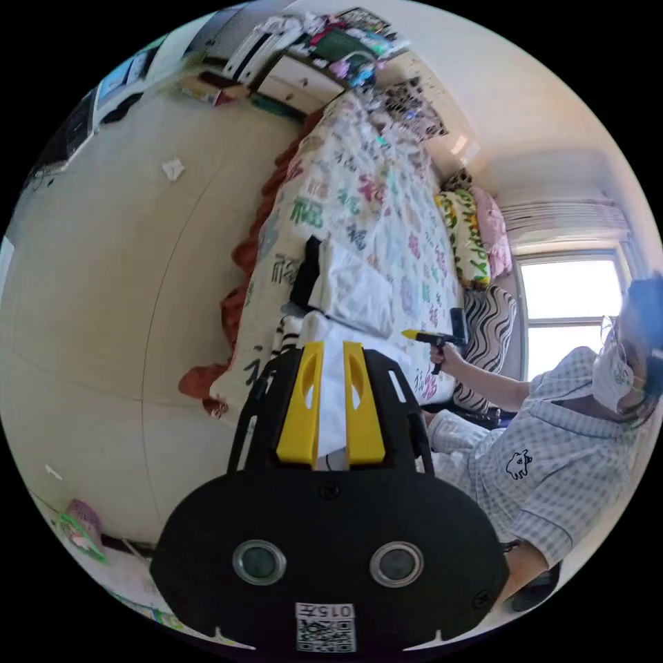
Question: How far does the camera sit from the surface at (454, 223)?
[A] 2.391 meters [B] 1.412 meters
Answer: B

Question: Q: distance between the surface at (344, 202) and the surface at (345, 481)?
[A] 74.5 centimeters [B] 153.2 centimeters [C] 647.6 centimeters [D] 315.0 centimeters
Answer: A

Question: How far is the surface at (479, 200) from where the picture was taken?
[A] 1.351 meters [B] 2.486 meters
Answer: A

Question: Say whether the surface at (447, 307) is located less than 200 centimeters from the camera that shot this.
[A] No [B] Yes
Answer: B

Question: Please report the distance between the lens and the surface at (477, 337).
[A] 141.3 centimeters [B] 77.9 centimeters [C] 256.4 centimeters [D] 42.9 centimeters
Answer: A

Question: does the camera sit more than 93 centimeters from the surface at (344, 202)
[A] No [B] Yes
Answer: A

